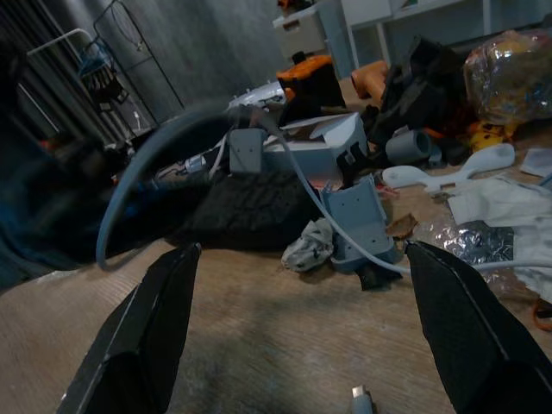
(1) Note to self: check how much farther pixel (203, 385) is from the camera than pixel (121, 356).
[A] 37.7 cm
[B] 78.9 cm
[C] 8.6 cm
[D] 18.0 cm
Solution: [D] 18.0 cm
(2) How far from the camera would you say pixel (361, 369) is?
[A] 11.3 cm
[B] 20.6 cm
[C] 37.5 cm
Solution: [B] 20.6 cm
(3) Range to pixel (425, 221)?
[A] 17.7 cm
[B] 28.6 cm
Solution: [B] 28.6 cm
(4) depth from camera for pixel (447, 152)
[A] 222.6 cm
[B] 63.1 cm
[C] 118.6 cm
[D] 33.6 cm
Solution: [D] 33.6 cm
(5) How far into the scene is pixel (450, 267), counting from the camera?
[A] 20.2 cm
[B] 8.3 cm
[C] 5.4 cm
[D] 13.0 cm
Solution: [B] 8.3 cm
